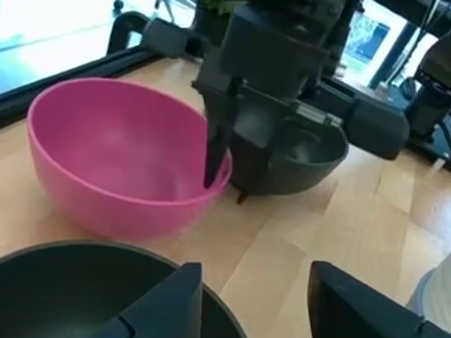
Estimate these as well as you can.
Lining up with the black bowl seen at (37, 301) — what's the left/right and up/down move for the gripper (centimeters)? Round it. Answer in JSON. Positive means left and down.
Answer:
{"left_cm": 10, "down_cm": 7}
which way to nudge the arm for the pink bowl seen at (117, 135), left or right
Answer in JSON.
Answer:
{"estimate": "left"}
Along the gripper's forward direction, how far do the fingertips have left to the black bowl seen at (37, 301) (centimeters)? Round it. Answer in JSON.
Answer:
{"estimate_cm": 11}
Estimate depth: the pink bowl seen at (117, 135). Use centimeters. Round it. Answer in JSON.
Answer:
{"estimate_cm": 39}
